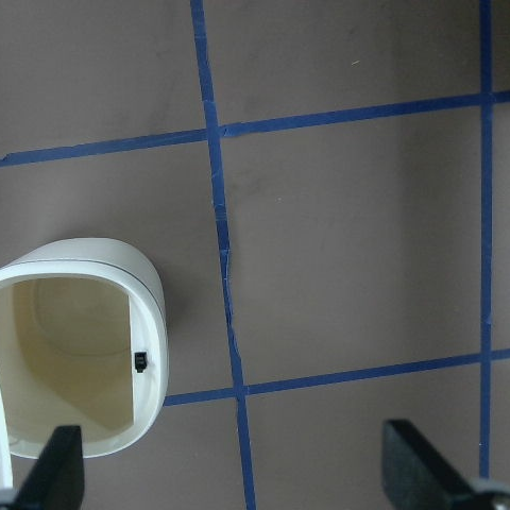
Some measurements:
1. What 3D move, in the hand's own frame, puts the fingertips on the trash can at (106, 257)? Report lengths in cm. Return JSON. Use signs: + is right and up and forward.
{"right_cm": -6.9, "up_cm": 4.1, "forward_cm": 16.9}
